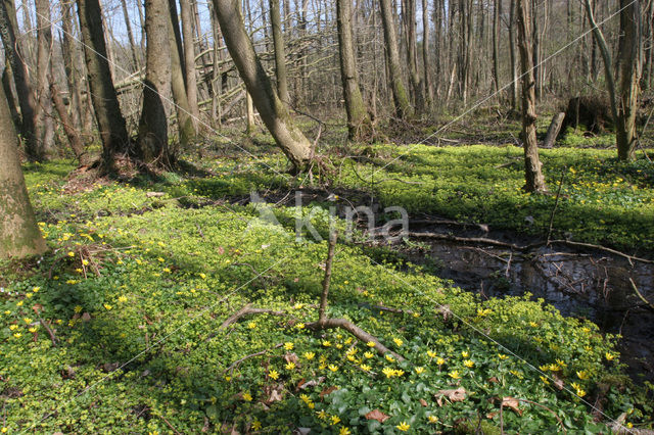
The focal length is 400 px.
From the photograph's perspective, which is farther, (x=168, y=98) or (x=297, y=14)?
(x=297, y=14)

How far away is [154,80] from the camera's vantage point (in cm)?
840

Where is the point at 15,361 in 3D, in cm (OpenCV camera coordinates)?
(-230, 107, 296)

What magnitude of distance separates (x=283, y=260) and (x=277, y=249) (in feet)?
1.29

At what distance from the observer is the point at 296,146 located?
800 centimetres

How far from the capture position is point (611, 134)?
11.7 meters

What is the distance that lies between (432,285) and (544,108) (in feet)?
56.8

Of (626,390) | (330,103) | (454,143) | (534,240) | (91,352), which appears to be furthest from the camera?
(330,103)

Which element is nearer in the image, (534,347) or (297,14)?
(534,347)

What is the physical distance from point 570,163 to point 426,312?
6532mm

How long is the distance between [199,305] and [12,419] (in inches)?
61.8

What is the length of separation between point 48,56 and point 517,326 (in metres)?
14.4

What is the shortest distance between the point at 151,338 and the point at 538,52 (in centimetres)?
1990

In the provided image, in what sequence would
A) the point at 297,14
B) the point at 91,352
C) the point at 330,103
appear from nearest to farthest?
the point at 91,352 < the point at 297,14 < the point at 330,103

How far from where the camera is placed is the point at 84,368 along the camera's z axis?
297 cm

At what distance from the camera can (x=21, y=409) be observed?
8.43 feet

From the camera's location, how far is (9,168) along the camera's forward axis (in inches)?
152

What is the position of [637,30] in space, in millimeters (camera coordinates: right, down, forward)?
(5841, -3532, 7566)

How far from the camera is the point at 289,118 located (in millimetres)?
7945

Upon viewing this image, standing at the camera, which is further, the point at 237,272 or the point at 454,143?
the point at 454,143

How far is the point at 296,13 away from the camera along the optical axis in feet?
61.2

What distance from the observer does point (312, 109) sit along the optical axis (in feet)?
83.0

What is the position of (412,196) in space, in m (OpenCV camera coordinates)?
(1.47, -0.36, 6.93)
